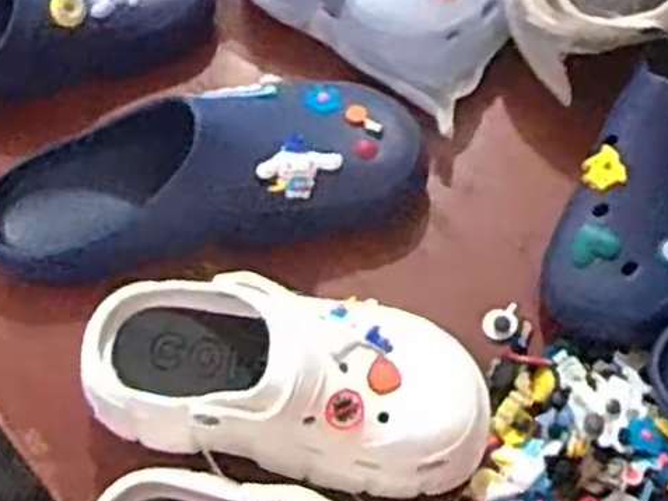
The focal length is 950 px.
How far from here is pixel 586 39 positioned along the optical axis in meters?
0.67

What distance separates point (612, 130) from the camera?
0.64m

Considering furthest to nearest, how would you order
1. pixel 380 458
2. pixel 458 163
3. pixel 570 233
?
pixel 458 163 > pixel 570 233 > pixel 380 458

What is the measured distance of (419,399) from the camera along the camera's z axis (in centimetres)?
56.7

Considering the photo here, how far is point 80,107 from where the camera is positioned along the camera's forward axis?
71.1 cm

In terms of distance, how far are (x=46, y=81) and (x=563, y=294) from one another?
0.40 m

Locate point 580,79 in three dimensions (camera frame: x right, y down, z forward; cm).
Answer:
(19.0, -13.2, 71.9)

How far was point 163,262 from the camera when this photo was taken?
63.9cm

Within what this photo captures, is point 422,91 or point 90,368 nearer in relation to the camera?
point 90,368

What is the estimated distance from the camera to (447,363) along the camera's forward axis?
0.58 meters

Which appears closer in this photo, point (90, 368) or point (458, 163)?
point (90, 368)

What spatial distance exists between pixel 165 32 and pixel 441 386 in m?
0.35

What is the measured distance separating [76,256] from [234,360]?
139mm

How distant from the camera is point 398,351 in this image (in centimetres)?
57.8

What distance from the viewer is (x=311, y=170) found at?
0.64 meters

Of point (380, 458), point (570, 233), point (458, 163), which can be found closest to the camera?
point (380, 458)

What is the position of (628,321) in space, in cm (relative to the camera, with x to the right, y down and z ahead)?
(19.4, 4.7, 62.0)

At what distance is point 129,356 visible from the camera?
1.987ft

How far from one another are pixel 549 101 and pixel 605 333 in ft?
0.66

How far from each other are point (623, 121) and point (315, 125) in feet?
0.69

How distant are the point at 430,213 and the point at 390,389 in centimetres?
18.1

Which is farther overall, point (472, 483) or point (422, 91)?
point (422, 91)

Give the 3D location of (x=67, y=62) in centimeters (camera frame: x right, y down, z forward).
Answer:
(-19.5, -13.9, 70.7)
